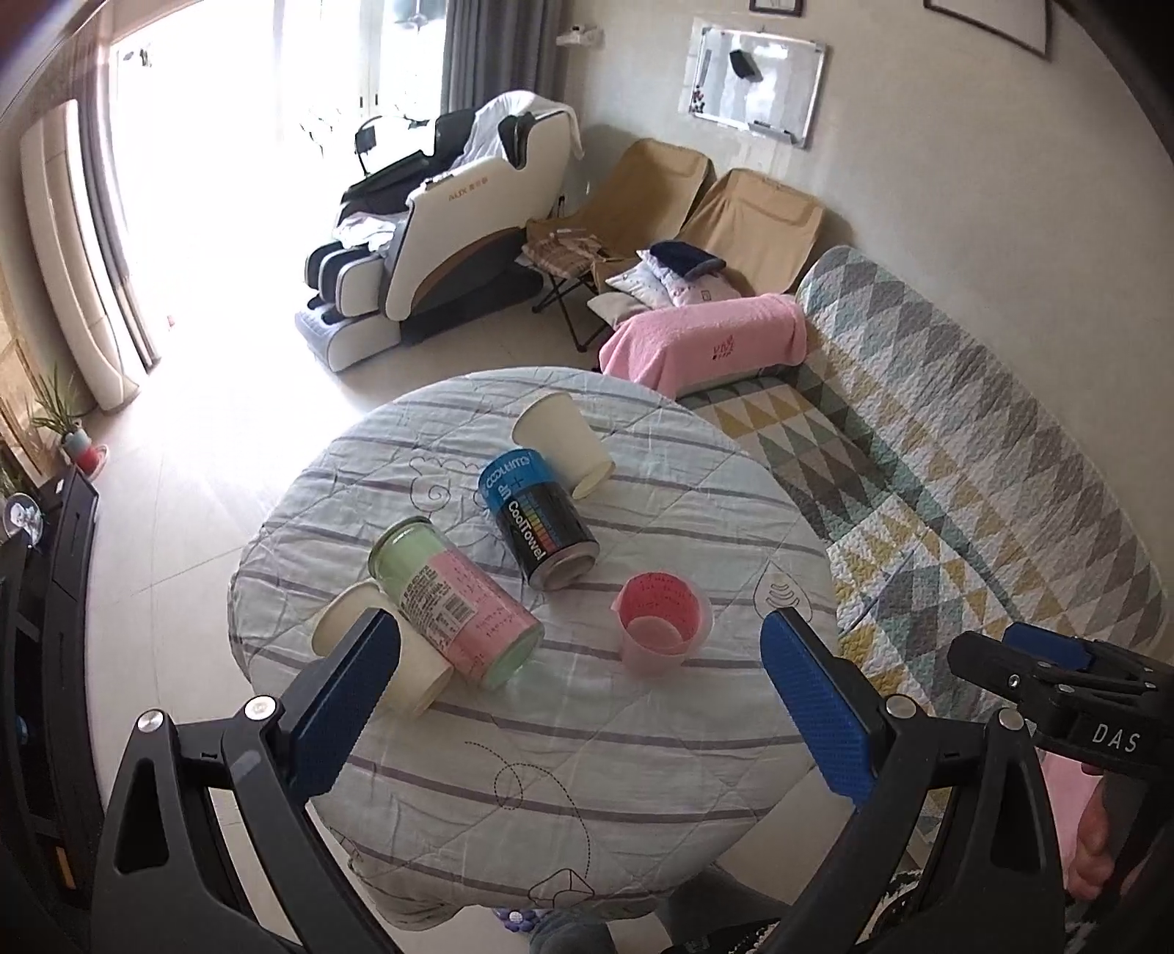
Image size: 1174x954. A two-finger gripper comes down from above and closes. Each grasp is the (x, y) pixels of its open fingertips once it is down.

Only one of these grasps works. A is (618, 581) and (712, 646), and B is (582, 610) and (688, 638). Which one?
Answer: A

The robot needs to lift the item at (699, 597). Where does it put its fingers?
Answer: [[608, 592], [707, 654]]

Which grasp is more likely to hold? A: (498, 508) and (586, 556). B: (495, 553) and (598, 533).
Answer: B

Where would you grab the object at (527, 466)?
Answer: [[486, 539], [581, 506]]

